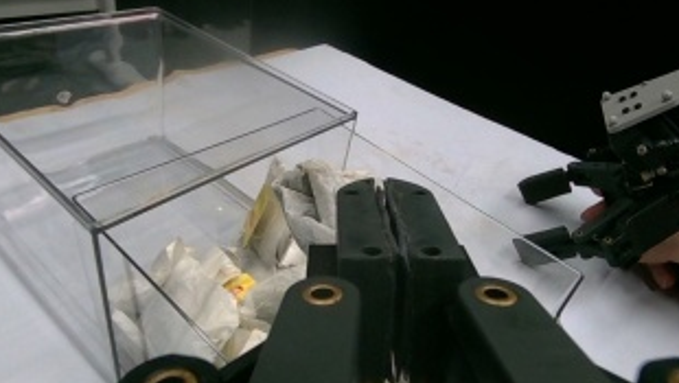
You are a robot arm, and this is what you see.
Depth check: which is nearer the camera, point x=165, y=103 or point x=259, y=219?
Point x=259, y=219.
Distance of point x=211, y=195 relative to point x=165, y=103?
5.9 inches.
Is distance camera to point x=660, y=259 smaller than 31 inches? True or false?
True.
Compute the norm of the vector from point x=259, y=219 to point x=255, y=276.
1.2 inches.
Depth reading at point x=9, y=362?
8.9 inches.
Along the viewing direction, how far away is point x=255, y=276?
9.5 inches.
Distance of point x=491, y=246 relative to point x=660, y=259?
7.2 inches.
